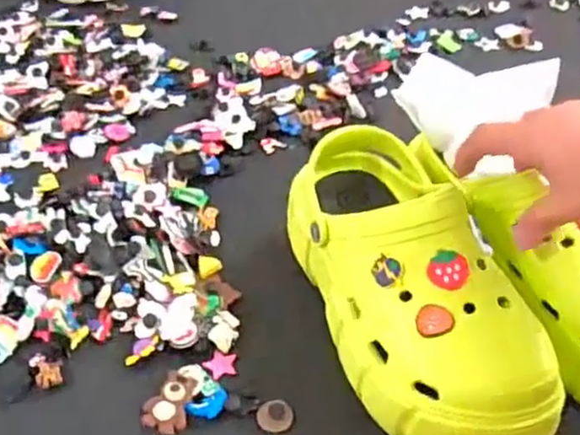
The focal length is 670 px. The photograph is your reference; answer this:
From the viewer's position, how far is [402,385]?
0.41m

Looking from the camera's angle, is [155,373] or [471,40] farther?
[471,40]

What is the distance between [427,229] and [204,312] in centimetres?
17.7

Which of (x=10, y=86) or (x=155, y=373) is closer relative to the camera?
(x=155, y=373)

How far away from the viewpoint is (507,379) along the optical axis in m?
0.38

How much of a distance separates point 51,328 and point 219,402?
146 mm

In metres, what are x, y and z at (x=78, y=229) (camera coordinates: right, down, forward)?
(-0.175, 0.010, 0.547)

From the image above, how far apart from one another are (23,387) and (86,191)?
0.19m

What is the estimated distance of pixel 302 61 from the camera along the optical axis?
30.35 inches

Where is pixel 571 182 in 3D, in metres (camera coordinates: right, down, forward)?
(0.154, -0.019, 0.371)

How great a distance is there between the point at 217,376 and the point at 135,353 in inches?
2.50

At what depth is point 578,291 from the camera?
431 mm

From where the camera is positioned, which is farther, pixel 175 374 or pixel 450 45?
pixel 450 45

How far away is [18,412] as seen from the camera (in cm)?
45.5

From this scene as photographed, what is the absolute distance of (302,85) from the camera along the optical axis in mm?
732

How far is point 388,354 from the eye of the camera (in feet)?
1.37

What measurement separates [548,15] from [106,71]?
536 millimetres

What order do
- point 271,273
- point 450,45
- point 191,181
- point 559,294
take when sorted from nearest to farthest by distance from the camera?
1. point 559,294
2. point 271,273
3. point 191,181
4. point 450,45

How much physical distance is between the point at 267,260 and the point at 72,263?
160mm

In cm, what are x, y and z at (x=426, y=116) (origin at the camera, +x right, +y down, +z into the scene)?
(10.2, -7.5, 50.3)

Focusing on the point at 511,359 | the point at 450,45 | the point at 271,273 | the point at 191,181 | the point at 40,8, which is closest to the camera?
the point at 511,359

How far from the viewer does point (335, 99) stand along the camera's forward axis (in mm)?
704

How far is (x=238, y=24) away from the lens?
844 millimetres
